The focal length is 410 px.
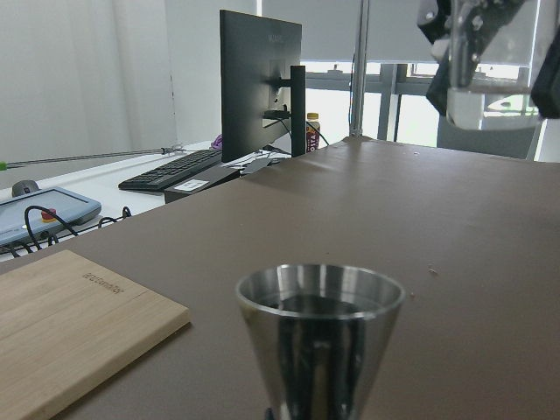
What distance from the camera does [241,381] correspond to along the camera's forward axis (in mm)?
360

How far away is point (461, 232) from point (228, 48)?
0.580 metres

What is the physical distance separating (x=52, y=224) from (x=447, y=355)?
31.63 inches

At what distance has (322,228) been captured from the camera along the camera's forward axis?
668 mm

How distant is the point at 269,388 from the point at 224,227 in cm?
56.5

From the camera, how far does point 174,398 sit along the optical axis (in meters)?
0.342

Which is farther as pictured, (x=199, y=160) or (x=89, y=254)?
(x=199, y=160)

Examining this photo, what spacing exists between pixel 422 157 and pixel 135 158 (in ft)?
3.249

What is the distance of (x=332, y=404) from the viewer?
0.346ft

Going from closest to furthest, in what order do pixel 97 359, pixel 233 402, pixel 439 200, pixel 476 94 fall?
pixel 476 94 < pixel 233 402 < pixel 97 359 < pixel 439 200

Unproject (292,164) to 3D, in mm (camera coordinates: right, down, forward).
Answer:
(31, -121, 1039)

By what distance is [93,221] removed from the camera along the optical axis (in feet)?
3.090

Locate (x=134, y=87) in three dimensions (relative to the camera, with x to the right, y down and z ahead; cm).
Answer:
(-86.5, -74.1, 240.5)

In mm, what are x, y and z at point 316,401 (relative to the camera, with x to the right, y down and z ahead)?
(9, 49, 105)

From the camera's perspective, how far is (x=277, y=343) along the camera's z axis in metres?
0.102

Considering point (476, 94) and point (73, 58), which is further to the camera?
point (73, 58)

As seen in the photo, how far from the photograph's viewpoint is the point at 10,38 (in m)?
2.179

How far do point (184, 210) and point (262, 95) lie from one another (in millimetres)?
435

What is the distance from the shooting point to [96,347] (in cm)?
37.5

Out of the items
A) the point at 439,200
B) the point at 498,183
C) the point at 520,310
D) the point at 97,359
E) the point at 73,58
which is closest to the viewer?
the point at 97,359

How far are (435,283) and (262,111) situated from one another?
69.1cm

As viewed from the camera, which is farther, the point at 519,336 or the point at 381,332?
the point at 519,336

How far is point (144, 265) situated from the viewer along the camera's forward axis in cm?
55.1
